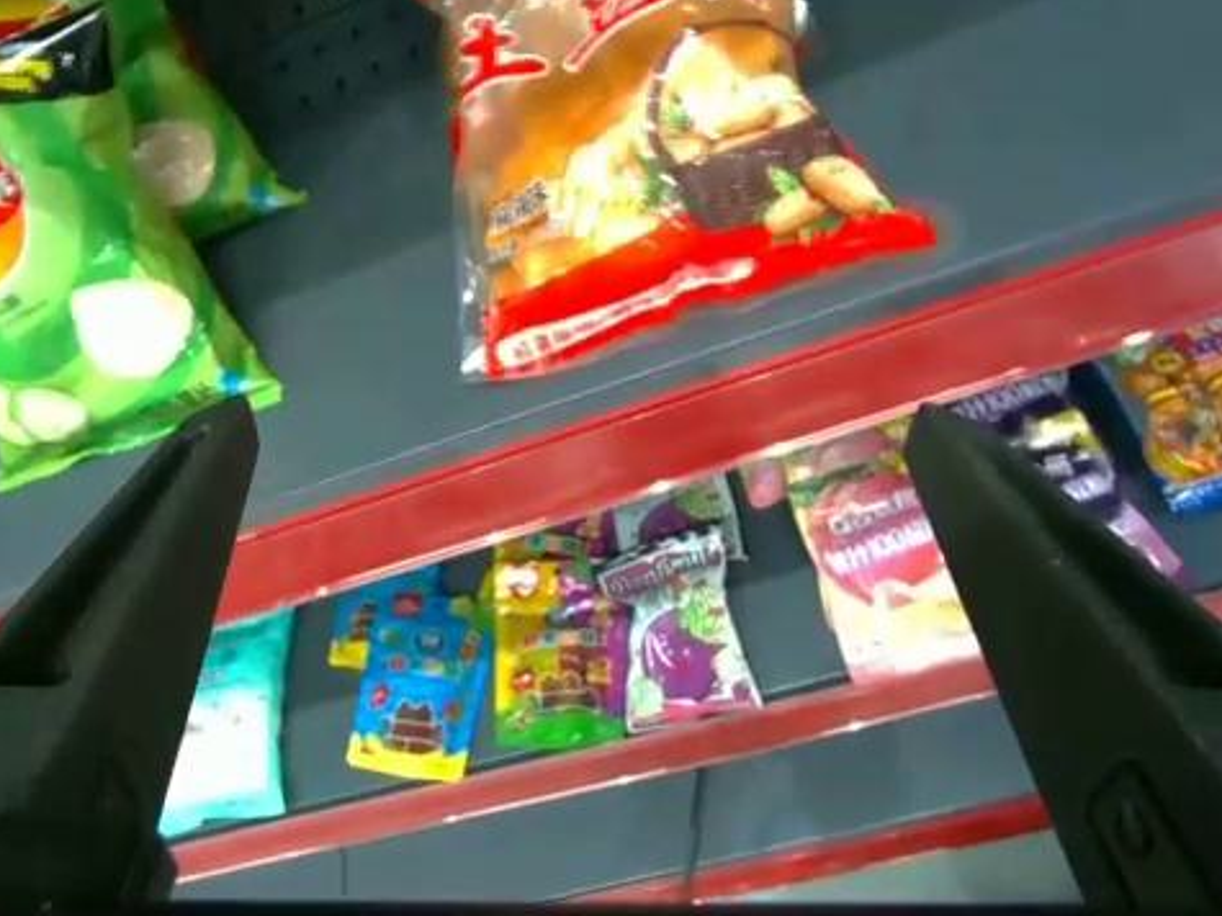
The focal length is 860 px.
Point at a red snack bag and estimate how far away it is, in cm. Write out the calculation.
Position in the image: (665, 183)
Edge pixels: (460, 186), (858, 160)
Apparent span = sqrt((858 - 460)^2 + (186 - 160)^2) = 399 px
Actual span: about 15.4 cm
Depth = focal length * actual span / apparent span = 860 * 15.4 / 399 = 33.2 cm
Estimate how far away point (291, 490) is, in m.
0.363
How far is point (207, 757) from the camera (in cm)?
74.7
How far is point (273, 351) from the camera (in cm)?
41.9
